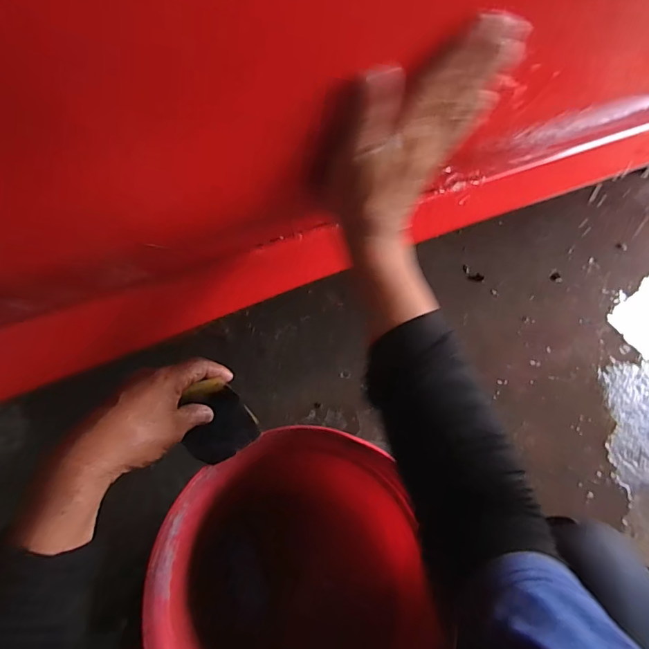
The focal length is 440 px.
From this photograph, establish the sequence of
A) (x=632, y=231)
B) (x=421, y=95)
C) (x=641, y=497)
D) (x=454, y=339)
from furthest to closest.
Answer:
(x=632, y=231) → (x=641, y=497) → (x=454, y=339) → (x=421, y=95)

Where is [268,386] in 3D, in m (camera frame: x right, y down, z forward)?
(-0.113, 0.125, 0.881)

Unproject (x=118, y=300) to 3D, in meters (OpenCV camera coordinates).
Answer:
(-0.194, -0.023, 0.410)

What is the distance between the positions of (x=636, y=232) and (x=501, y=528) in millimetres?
1218

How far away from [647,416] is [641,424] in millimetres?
32

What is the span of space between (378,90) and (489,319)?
84.1cm

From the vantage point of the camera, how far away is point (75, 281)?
35.6cm

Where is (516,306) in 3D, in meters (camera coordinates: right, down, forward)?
(0.455, -0.042, 1.030)

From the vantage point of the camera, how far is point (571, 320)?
1013 millimetres

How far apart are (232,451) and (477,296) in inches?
30.53

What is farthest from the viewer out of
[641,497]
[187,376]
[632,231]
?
[632,231]

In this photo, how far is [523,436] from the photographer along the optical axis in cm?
89.8

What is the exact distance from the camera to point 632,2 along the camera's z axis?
1.90 metres

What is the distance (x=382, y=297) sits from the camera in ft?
1.06

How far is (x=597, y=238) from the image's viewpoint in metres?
1.16

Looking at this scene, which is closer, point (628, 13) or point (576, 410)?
point (576, 410)

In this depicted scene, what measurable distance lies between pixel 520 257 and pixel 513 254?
21mm

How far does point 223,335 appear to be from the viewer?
36.44 inches

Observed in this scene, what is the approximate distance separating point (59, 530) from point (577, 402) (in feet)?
3.16

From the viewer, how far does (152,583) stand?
0.42 meters

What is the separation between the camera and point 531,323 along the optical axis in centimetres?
100.6

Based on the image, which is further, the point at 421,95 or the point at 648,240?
the point at 648,240

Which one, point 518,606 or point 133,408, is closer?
point 518,606
